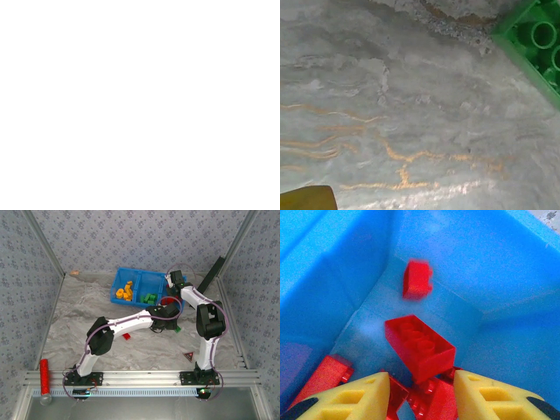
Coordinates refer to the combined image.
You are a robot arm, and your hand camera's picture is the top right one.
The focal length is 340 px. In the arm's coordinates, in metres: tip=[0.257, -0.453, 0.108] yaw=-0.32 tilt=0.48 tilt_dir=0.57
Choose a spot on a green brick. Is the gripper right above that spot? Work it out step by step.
Green brick: at (555, 53)
Spot straight below the gripper: (422, 131)
Gap right in the picture ≈ 0.067 m
Gap up in the picture ≈ 0.039 m
Picture right, in the arm's axes = (cos(yaw), sin(yaw)) = (cos(-0.32), sin(-0.32)) = (0.949, -0.315)
Picture up, in the arm's axes = (-sin(yaw), cos(yaw)) = (0.315, 0.949)
Move = gap right · picture right + gap up · picture up = 0.067 · (0.949, -0.315) + 0.039 · (0.315, 0.949) = (0.076, 0.016) m
Target = tip + move = (0.257, -0.453) + (0.076, 0.016) = (0.333, -0.437) m
Length of the move = √(0.076² + 0.016²) = 0.078 m
Lined up (within 0.02 m)? 0.078 ≥ 0.02, so no
